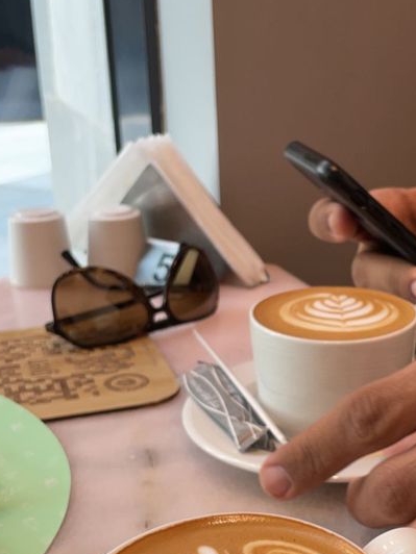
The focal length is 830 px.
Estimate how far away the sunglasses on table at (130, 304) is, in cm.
86.9
